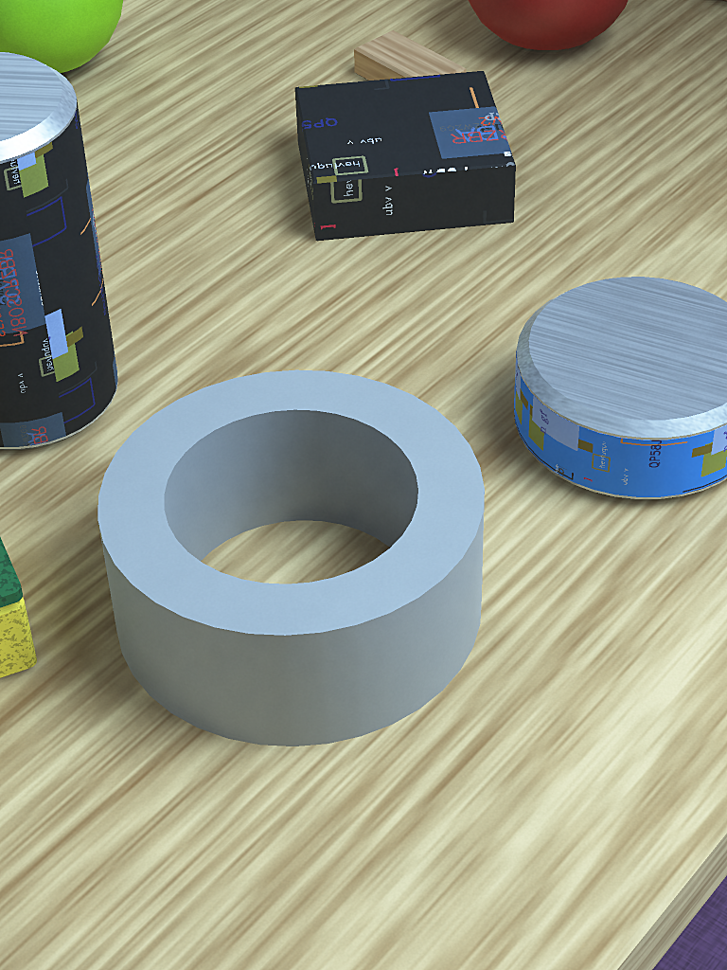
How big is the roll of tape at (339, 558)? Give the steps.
Actual size ≈ 11.1 cm
Edges: (104, 558), (482, 558)
Apparent size = 482 − 104 = 378 px
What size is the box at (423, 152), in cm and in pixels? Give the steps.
Actual size ≈ 8.2 cm
Edges: (302, 164), (508, 145)
Apparent size = √((508 − 302)² + (164 − 145)²) = 207 px
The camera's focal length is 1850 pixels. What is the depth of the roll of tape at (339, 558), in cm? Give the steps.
Distance = focal length × actual size ÷ apparent size = 1850 × 11.1 ÷ 378 = 54.3 cm
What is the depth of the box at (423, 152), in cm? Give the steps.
Distance = focal length × actual size ÷ apparent size = 1850 × 8.2 ÷ 207 = 73.3 cm
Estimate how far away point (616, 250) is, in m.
0.720
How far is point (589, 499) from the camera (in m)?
0.617
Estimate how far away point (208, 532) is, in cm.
59.7
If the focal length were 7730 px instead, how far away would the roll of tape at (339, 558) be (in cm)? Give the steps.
Distance = focal length × actual size ÷ apparent size = 7730 × 11.1 ÷ 378 = 227.0 cm
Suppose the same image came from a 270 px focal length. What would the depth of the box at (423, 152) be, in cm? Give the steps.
Distance = focal length × actual size ÷ apparent size = 270 × 8.2 ÷ 207 = 10.7 cm
